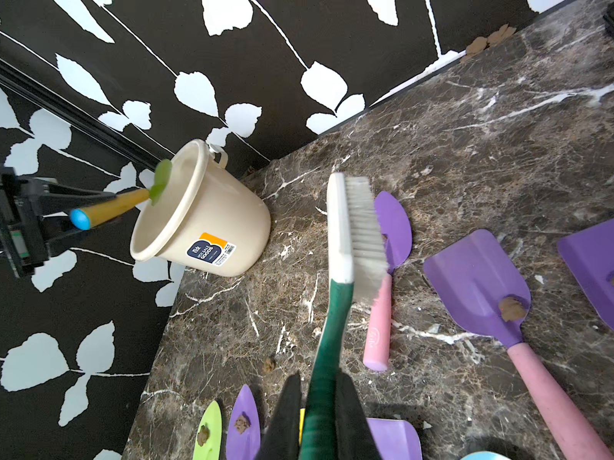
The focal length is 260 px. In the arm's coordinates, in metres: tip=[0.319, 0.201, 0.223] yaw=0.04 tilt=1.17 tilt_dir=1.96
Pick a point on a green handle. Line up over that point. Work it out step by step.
Green handle: pixel (318, 432)
Where the gripper would land: (317, 383)
Offset right in the picture ≈ 0.011 m
Offset up in the picture ≈ -0.013 m
Picture right, in the arm's axes = (cos(yaw), sin(yaw)) = (cos(0.04), sin(0.04)) = (0.999, 0.040)
Picture up, in the arm's axes = (-sin(yaw), cos(yaw)) = (-0.040, 0.999)
Move = offset right * picture right + offset up * picture up = 0.011 * (0.999, 0.040) + (-0.013) * (-0.040, 0.999) = (0.012, -0.013) m
Target = tip + move = (0.319, 0.201) + (0.012, -0.013) = (0.331, 0.188) m
Distance to move = sqrt(0.012^2 + (-0.013)^2) = 0.018 m
Lined up before the move (within 0.02 m)? 0.018 < 0.02, so yes
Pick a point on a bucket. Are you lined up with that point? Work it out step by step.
Bucket: pixel (205, 227)
Where the gripper would land: (317, 383)
Offset right in the picture ≈ -0.271 m
Offset up in the picture ≈ 0.220 m
Picture right, in the arm's axes = (cos(yaw), sin(yaw)) = (cos(0.04), sin(0.04)) = (0.999, 0.040)
Picture up, in the arm's axes = (-sin(yaw), cos(yaw)) = (-0.040, 0.999)
Move = offset right * picture right + offset up * picture up = -0.271 * (0.999, 0.040) + 0.220 * (-0.040, 0.999) = (-0.280, 0.209) m
Target = tip + move = (0.319, 0.201) + (-0.280, 0.209) = (0.039, 0.410) m
Distance to move = sqrt((-0.280)^2 + 0.209^2) = 0.349 m
Lined up (within 0.02 m)? 0.349 >= 0.02, so no
